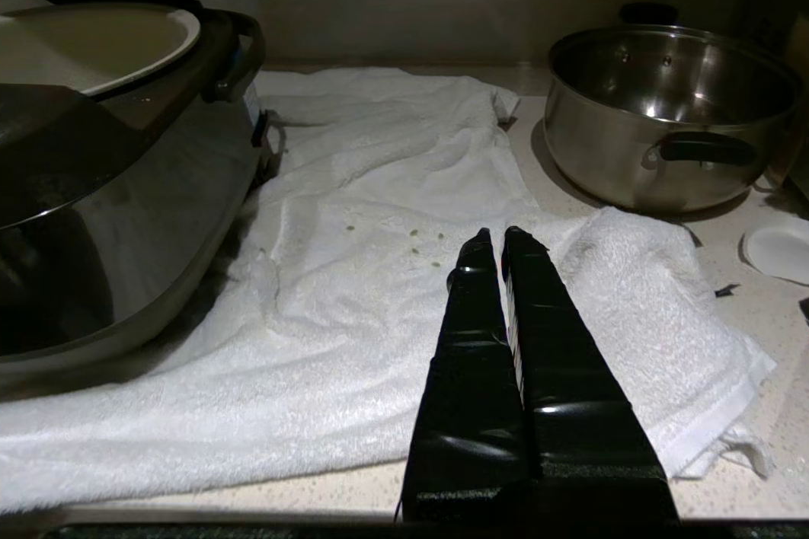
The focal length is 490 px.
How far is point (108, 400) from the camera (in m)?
0.321
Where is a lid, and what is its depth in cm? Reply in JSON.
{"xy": [80, 46], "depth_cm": 46.2}
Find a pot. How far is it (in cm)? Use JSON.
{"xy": [673, 103], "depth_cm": 58.8}
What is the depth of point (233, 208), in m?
0.405
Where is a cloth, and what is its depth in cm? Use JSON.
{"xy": [276, 395], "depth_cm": 33.1}
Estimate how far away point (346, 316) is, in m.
0.384
